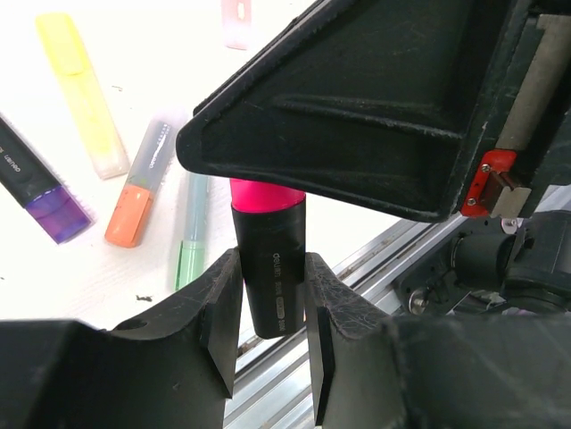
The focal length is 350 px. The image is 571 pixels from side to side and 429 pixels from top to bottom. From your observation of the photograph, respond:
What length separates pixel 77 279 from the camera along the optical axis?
25.3 cm

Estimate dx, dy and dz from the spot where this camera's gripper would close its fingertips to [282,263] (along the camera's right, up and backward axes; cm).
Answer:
(0.4, -0.1, 1.4)

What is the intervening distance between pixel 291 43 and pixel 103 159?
216 mm

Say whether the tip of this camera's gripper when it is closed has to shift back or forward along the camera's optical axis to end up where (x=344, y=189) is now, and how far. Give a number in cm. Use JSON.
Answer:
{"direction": "back", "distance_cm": 4.9}

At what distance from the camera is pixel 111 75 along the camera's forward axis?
0.867 ft

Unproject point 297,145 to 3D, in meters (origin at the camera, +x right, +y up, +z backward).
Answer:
(0.003, 0.021, -0.100)

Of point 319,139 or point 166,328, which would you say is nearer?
point 166,328

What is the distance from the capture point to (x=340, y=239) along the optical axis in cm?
34.3

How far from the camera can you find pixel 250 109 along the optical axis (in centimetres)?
9.7

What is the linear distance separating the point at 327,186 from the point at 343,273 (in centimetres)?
25.8

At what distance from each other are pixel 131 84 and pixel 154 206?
97mm

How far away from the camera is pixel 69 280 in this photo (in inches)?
9.88

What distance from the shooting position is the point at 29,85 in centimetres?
24.3

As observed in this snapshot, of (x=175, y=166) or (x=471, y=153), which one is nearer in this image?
(x=471, y=153)

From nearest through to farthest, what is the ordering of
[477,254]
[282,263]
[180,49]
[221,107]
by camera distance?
1. [221,107]
2. [282,263]
3. [180,49]
4. [477,254]

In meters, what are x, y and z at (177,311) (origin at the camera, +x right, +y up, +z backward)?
(-0.026, -0.022, -0.084)

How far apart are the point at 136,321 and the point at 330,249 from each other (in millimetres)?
272

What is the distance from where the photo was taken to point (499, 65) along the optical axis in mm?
73

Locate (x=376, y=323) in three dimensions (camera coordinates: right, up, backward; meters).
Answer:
(0.019, -0.022, -0.074)

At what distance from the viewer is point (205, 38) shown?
0.962 ft

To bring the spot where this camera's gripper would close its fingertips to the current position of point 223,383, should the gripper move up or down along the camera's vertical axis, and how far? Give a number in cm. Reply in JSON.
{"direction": "down", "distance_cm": 3.0}

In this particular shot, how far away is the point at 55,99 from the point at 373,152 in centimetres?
25.4

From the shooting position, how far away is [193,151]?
0.347 ft

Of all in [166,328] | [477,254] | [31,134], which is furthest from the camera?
[477,254]

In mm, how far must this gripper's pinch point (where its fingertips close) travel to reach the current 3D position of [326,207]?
195

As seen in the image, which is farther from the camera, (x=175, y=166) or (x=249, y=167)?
(x=175, y=166)
